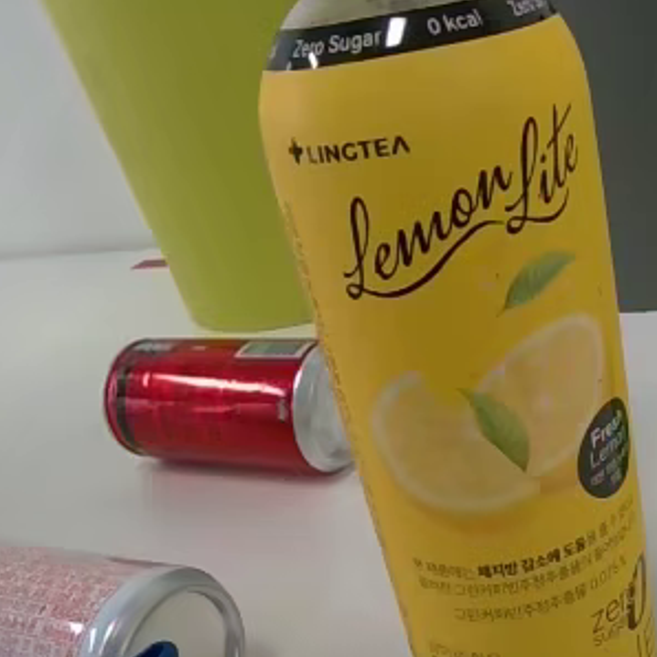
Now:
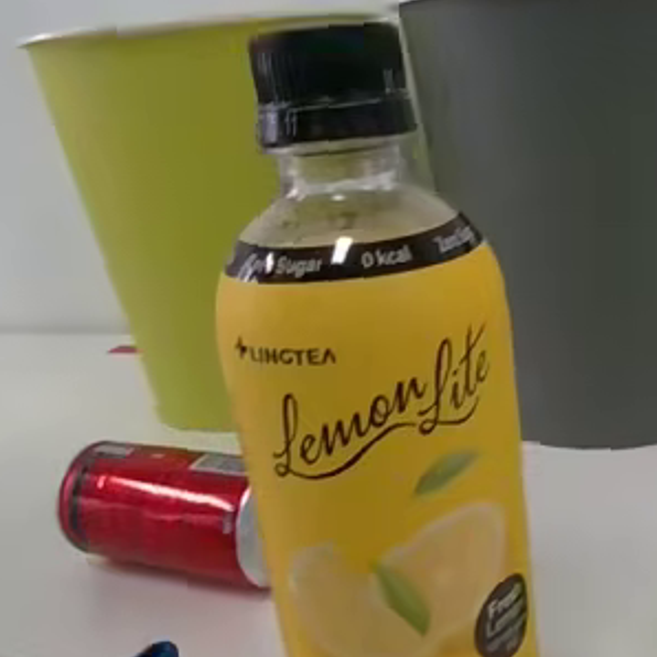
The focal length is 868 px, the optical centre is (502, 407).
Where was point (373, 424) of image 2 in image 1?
[456, 224]
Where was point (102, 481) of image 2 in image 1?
[146, 379]
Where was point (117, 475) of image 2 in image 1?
[161, 371]
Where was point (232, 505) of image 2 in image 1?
[285, 390]
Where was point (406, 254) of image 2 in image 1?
[477, 19]
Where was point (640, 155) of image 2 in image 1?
out of view
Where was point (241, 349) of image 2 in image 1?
[296, 152]
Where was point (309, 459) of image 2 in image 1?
[386, 274]
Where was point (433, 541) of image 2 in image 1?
[528, 360]
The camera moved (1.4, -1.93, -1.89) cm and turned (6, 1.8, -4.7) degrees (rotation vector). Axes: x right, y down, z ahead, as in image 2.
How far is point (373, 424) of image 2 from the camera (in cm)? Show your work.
Match in image 1: (456, 224)
Lens distortion: small
With the camera's turn undone = (456, 224) rotated by (-6, -1.8, 4.7) degrees = (441, 313)
Shift in y = 313 - 424 = -111 px
Pixels from centre = 313 - 407 = -94 px
Depth = (focal length · move down - pixels from centre · move ahead) / shift = (868 · (-1.93) - (-94) · (-1.89)) / (-111) = (-1675.24 - 177.66) / (-111) = -1852.9 / (-111) = 16.7 cm
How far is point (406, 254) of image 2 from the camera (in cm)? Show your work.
Match in image 1: (477, 19)
Lens distortion: small
With the camera's turn undone = (477, 19) rotated by (-6, -1.8, 4.7) degrees = (478, 121)
Shift in y = 121 - 254 = -133 px
Pixels from centre = 121 - 407 = -286 px
Depth = (focal length · move down - pixels from centre · move ahead) / shift = (868 · (-1.93) - (-286) · (-1.89)) / (-133) = (-1675.24 - 540.54) / (-133) = -2215.78 / (-133) = 16.7 cm
